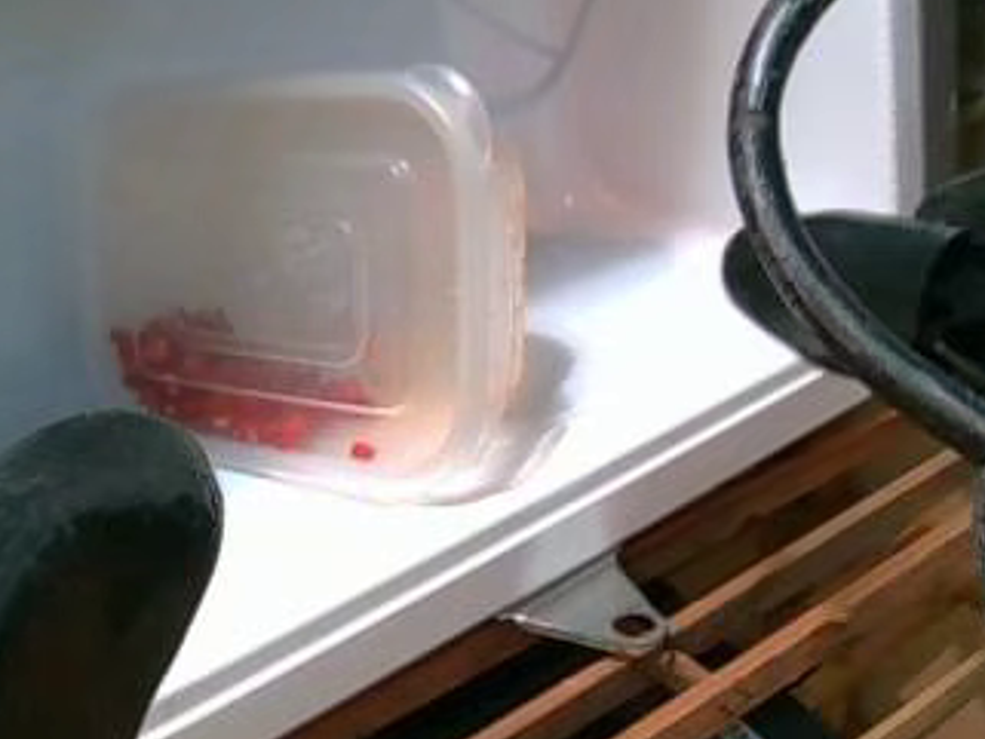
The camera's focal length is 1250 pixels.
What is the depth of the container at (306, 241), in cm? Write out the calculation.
Actual span ≈ 13.3 cm
Opposite edges: (306, 78), (306, 479)
Span in pixels = 479 - 78 = 401 px
Depth = focal length · actual span / span in pixels = 1250 · 13.3 / 401 = 41.5 cm
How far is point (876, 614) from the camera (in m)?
0.39
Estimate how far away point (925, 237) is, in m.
0.20
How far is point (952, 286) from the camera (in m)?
0.20
